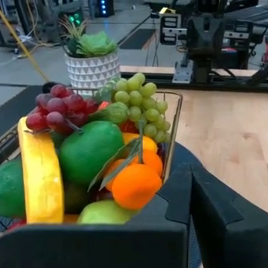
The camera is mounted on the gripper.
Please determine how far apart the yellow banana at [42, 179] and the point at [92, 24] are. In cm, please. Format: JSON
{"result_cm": 551.7}
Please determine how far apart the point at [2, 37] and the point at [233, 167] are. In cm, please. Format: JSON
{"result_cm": 489.3}
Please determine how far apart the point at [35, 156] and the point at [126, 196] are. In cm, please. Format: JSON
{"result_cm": 10.8}
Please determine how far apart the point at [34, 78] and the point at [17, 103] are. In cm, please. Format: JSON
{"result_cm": 75.1}
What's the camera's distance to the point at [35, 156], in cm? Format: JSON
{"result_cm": 25.6}
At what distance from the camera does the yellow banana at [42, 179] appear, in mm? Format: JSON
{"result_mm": 241}
